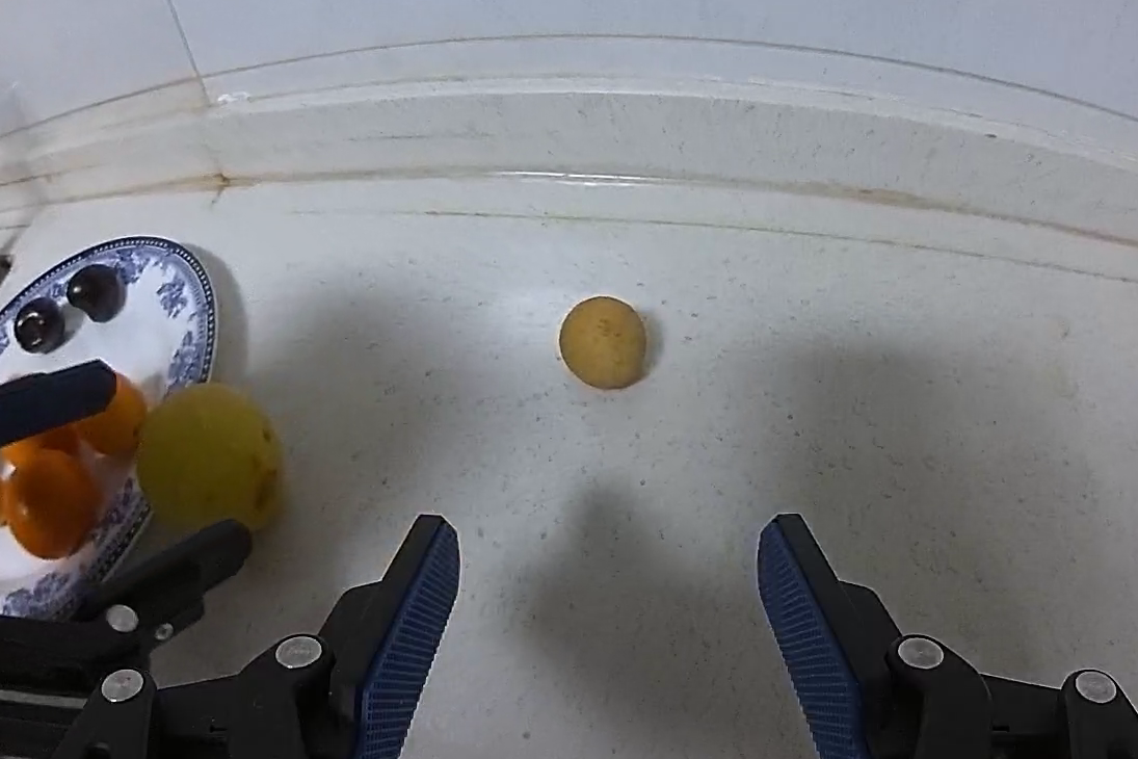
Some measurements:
Query: Let's figure out how wide the small yellow fruit at <601, 340> is. Measure in inches. Round it.
Result: 1 inch
Query: Give the depth of the small yellow fruit at <601, 340> relative to the camera. Measure in inches. Round it.
Result: 8 inches
Query: Need the farther of the blue-patterned plate at <162, 340> and the big yellow fruit at <209, 453> from the camera.
Result: The blue-patterned plate
